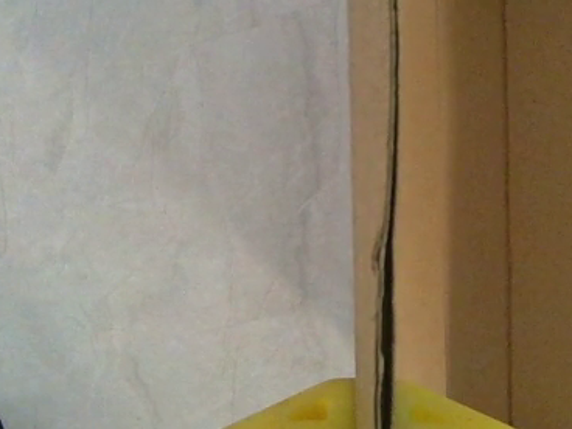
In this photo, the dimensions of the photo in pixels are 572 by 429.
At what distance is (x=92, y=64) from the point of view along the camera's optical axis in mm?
346

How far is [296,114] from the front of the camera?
31.3 centimetres

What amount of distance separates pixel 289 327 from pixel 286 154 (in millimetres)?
92

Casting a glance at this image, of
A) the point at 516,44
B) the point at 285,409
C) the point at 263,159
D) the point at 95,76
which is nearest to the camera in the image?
the point at 285,409

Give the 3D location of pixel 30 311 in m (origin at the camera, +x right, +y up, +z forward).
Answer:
(-0.151, -0.057, 0.385)

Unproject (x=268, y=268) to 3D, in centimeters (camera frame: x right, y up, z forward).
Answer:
(-0.9, -2.8, 33.1)

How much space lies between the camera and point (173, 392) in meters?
0.36

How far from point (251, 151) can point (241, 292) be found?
0.08 metres

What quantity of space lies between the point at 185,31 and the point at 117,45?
0.135 feet

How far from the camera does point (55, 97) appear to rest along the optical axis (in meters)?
0.36

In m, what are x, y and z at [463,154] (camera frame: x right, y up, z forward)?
(0.075, 0.025, 0.250)

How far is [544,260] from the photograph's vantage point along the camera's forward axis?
273 mm

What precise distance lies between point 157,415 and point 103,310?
69mm

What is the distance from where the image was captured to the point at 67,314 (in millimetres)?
377

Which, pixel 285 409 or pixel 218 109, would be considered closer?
pixel 285 409

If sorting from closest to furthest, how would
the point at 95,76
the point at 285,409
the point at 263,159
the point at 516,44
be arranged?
the point at 285,409 < the point at 516,44 < the point at 263,159 < the point at 95,76

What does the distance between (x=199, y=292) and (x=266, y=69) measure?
128 mm

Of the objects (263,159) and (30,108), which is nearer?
(263,159)

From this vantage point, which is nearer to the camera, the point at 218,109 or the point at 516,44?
the point at 516,44

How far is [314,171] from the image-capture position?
0.31 meters

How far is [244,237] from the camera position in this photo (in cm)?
33.3

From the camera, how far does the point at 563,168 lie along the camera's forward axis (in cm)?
26.3

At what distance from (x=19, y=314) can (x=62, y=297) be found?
3.3cm
